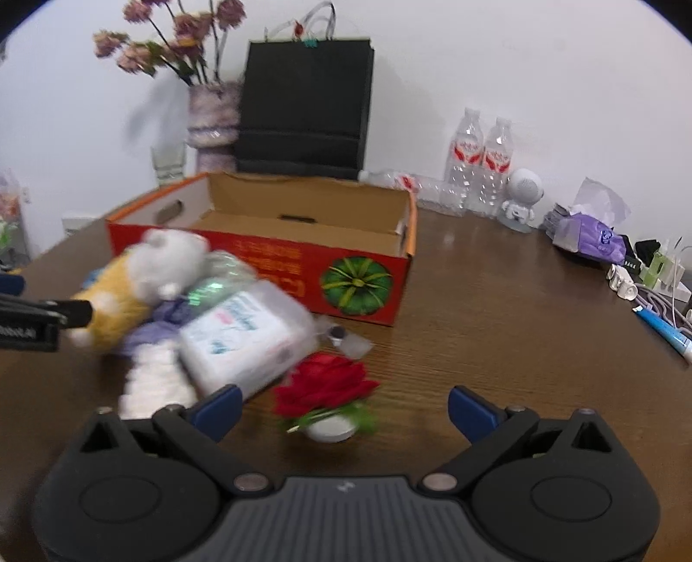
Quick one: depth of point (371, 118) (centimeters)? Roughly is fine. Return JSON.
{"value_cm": 61}
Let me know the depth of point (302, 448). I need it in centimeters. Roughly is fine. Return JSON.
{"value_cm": 19}
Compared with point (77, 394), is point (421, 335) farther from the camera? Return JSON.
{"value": true}
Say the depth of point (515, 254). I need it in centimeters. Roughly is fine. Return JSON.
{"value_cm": 49}
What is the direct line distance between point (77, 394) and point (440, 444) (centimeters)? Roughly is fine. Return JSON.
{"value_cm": 28}
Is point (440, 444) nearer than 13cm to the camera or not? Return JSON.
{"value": false}
